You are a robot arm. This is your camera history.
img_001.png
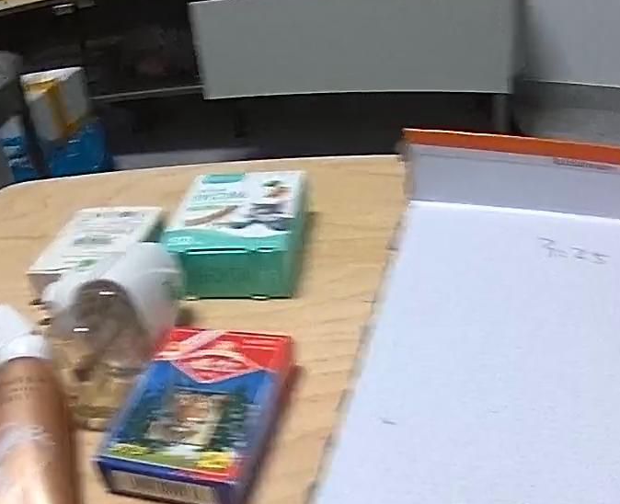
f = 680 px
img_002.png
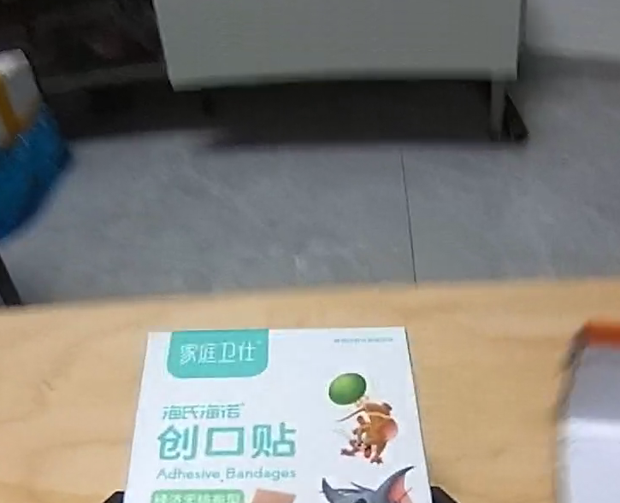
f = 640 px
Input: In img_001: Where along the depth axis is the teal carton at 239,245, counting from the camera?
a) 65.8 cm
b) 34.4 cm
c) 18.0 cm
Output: b
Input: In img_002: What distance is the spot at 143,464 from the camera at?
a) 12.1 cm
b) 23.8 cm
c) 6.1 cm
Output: a
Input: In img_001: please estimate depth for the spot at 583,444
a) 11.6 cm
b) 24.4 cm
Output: b
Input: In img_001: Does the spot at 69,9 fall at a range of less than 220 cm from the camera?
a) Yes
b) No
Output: a
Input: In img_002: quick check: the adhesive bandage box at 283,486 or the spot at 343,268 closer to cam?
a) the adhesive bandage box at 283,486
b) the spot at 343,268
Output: a
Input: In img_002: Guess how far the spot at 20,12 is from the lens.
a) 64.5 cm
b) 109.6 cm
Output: b
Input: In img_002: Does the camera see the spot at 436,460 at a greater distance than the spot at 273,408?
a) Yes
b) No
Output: a
